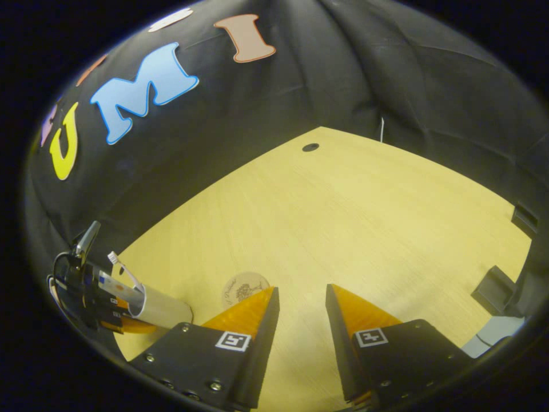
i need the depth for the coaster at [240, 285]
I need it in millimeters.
Maybe 264 millimeters.
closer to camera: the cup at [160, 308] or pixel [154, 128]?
Going with the cup at [160, 308].
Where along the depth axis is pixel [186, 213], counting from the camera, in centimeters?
Looks like 57.6 centimeters.
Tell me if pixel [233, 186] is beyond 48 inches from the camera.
No.
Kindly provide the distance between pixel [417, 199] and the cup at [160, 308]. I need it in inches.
My estimate is 17.7 inches.
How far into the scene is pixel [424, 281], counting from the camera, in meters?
Looks like 0.158 meters.
